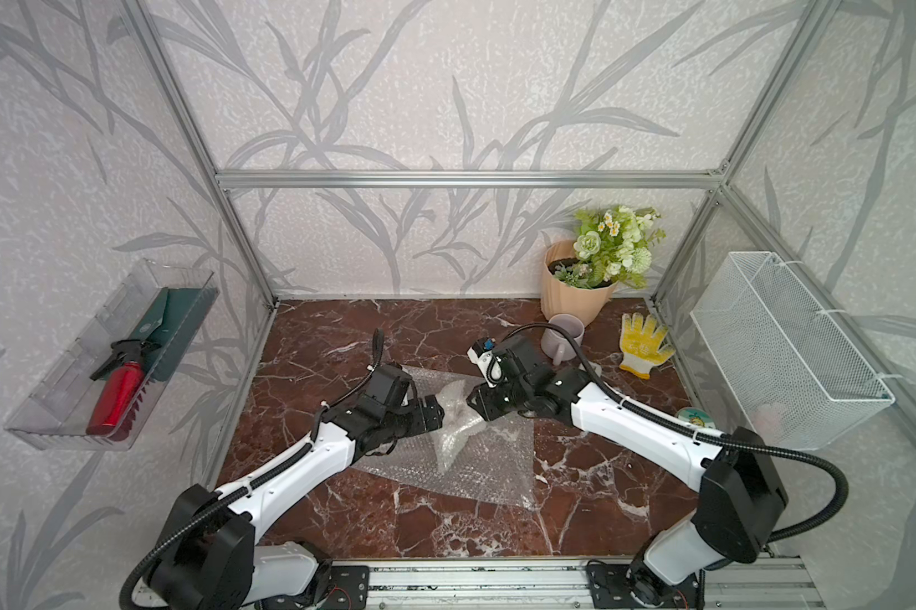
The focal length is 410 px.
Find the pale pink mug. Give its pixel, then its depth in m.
(555, 344), 1.034 m
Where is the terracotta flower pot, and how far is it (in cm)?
(558, 297), 105.1 cm
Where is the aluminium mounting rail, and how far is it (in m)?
(532, 589), 0.765 m
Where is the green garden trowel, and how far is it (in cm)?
(183, 312), 69.8 cm
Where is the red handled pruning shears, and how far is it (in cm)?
(112, 410), 57.7 cm
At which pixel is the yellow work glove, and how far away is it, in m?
(640, 345), 1.113 m
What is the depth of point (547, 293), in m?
1.080
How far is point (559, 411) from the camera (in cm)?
60.0
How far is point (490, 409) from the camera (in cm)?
73.6
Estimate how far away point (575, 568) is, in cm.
78.2
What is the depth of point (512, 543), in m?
0.803
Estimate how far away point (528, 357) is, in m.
0.645
